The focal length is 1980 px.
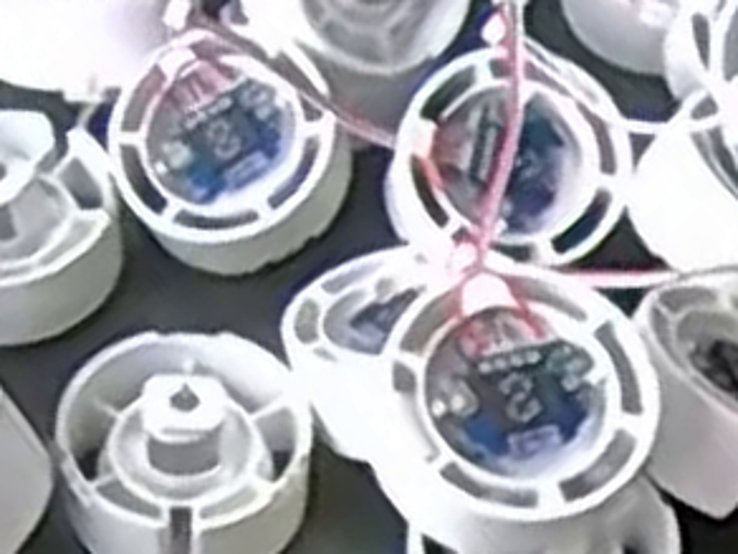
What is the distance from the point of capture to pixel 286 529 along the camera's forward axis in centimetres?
42.8

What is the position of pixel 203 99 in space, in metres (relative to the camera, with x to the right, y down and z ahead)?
(-0.040, -0.043, 0.479)

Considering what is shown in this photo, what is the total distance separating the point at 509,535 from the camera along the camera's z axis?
15.80 inches

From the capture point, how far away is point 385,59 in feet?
1.636

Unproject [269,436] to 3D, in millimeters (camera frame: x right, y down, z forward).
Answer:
(-22, 35, 440)

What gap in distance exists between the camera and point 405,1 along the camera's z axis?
0.496m

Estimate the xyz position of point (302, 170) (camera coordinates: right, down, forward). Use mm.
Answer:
(-16, -25, 467)

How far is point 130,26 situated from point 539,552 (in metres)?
0.173

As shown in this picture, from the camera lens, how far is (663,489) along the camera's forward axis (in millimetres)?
416

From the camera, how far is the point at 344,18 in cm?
48.8

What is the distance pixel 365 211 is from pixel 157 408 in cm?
9.0

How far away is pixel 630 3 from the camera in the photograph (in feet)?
1.692

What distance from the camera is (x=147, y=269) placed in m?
0.480

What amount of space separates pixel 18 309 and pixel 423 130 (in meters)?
0.103

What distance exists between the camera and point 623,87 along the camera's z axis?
52.1 cm
